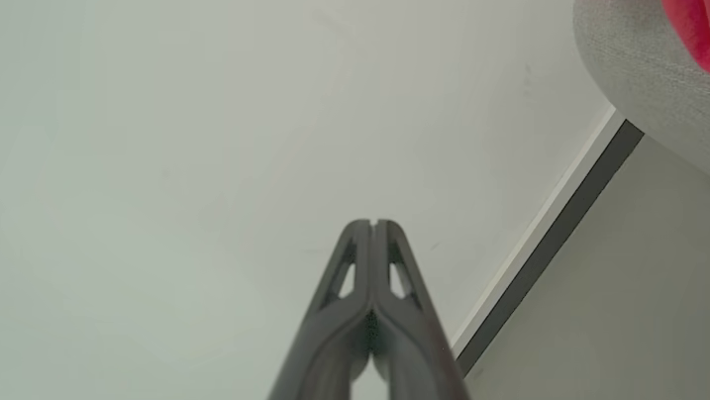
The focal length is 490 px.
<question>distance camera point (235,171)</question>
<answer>about 673 mm</answer>
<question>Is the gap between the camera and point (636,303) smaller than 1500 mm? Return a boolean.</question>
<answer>true</answer>
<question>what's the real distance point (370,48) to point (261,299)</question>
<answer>about 420 mm</answer>
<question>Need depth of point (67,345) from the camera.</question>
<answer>about 800 mm</answer>
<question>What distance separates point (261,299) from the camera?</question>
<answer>about 771 mm</answer>
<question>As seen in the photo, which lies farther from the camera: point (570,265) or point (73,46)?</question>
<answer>point (570,265)</answer>
